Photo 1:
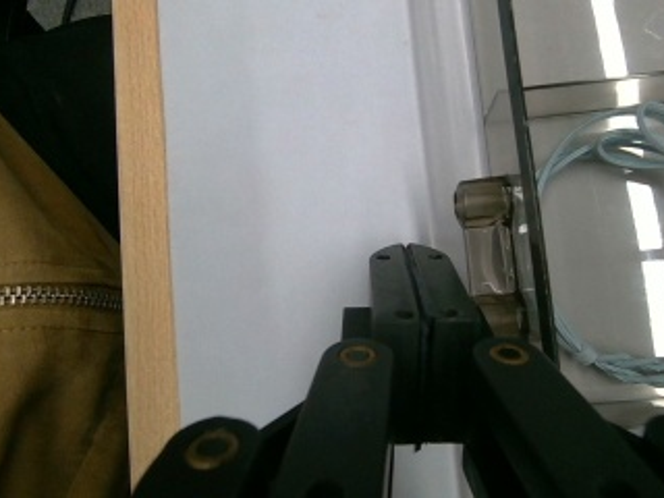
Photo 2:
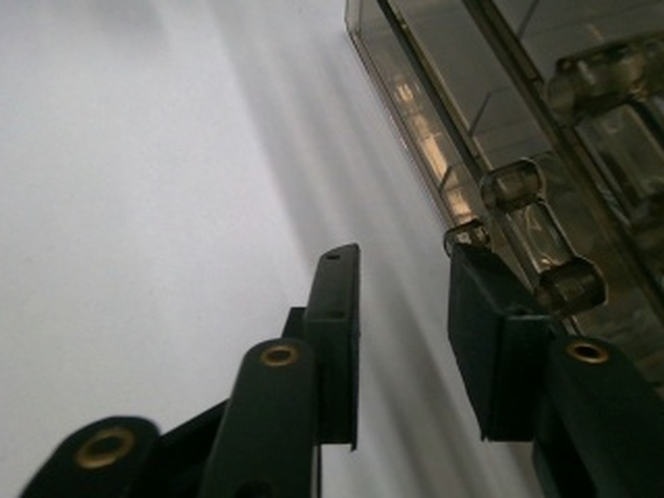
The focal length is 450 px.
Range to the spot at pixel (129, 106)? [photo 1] Roughly 14.6 centimeters.
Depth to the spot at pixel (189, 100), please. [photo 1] Roughly 12.3 centimeters.
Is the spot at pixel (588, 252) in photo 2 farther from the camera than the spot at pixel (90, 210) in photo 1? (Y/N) N.
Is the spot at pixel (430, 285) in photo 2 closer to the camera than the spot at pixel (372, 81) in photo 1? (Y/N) N.
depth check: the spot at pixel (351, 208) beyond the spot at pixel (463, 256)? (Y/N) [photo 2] Y.
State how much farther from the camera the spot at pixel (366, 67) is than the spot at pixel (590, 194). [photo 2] Roughly 9.4 centimeters.
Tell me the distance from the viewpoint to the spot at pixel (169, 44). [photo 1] Roughly 12.6 centimeters.
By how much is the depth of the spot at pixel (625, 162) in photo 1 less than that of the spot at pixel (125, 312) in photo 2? 3.7 centimeters.
